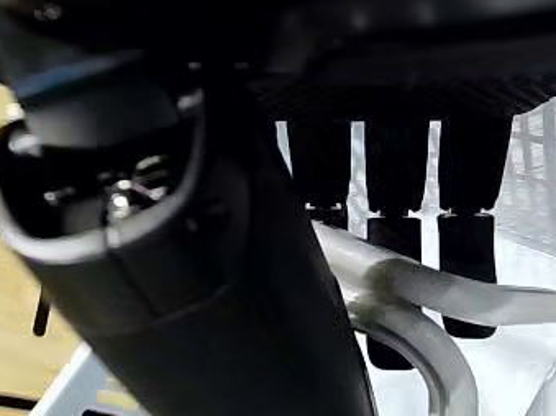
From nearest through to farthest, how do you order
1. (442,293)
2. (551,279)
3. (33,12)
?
(33,12)
(442,293)
(551,279)

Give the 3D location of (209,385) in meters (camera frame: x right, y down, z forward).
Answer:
(-0.009, 0.023, 0.064)

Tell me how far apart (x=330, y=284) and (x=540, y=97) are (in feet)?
0.136

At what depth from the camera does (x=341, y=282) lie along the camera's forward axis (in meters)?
0.101

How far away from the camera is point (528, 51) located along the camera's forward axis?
0.057 metres

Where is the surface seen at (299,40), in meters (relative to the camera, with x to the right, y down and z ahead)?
(0.003, -0.018, 0.058)

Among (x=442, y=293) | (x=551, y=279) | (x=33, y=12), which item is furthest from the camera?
(x=551, y=279)

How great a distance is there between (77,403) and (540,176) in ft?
1.012

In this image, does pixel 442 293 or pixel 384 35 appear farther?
pixel 442 293

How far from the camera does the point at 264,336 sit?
2.43 inches

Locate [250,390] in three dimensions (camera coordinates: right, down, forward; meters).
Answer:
(-0.004, 0.024, 0.065)

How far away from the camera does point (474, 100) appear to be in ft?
0.239

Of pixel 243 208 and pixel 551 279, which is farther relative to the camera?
pixel 551 279

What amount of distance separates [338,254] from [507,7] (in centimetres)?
6.0

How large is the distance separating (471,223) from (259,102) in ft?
0.220

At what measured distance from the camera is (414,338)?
0.094 m

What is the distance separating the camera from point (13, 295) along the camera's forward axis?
62.4 cm

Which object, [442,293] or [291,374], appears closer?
[291,374]

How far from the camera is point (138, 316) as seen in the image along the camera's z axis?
0.190 ft

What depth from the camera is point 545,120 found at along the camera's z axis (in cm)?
25.8

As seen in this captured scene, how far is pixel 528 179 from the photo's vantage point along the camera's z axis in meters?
0.304

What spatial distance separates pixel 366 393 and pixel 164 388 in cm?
3.2

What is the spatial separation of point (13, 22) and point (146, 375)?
0.041m
